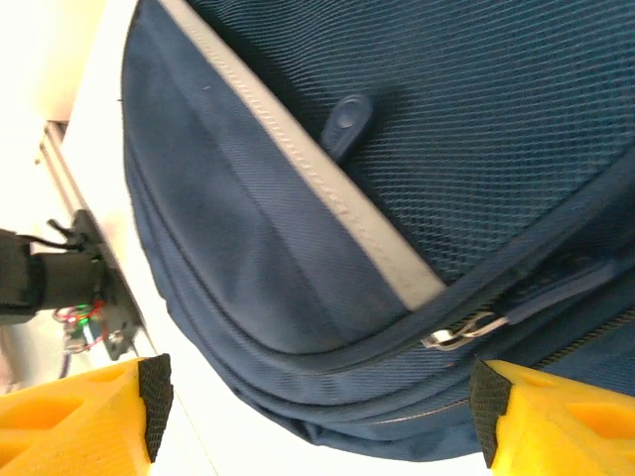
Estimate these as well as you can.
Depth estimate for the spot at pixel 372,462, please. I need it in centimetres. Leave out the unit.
22.6
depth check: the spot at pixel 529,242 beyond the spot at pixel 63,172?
nope
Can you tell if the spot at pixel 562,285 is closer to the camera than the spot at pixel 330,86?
yep
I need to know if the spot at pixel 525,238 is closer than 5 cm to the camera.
nope
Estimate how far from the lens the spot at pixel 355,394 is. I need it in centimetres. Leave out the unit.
12.8
